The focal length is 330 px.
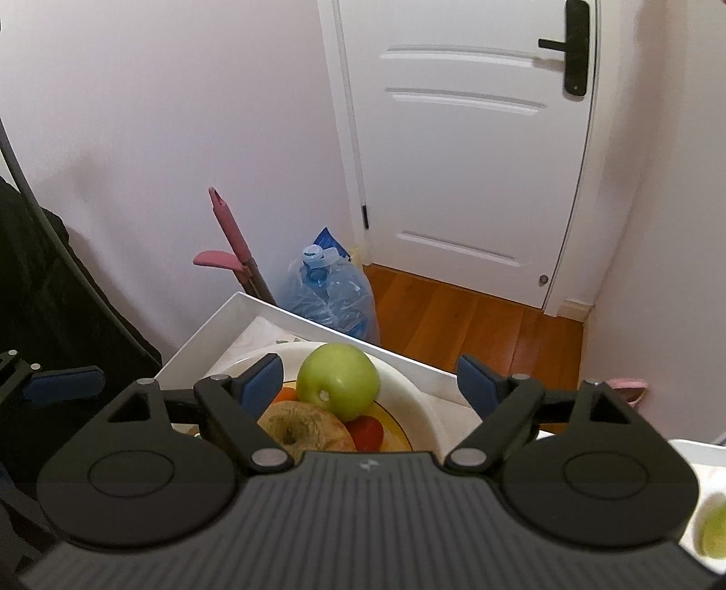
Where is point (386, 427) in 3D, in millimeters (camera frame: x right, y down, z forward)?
(14, 105, 222)

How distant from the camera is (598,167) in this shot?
76.7 cm

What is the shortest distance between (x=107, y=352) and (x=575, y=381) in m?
1.311

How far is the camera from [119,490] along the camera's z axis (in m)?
0.038

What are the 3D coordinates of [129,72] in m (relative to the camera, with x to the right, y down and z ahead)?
(-0.466, -0.404, 0.446)

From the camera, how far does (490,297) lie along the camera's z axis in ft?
4.330

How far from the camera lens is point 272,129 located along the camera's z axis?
86.3cm

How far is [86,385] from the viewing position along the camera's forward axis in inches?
5.63

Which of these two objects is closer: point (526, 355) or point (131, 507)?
point (131, 507)

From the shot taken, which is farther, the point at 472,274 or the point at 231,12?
the point at 472,274

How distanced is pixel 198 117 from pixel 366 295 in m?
0.623

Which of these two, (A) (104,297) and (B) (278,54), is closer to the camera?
(A) (104,297)

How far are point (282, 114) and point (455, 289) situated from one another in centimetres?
93.7

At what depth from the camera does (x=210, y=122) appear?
0.676 metres

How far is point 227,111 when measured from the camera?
70.9 cm

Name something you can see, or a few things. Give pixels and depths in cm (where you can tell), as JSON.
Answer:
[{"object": "white bowl", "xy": [422, 409], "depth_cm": 20.4}, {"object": "water bottle", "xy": [327, 291]}, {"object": "pink-handled mop", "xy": [227, 232], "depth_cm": 41.5}, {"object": "green apple", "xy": [338, 379], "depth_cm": 19.6}, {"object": "small red fruit", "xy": [365, 431], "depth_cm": 20.2}, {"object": "big yellow-red apple", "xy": [304, 427], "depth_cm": 16.2}]

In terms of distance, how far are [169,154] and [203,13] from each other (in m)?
0.351

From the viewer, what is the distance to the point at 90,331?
0.408 meters
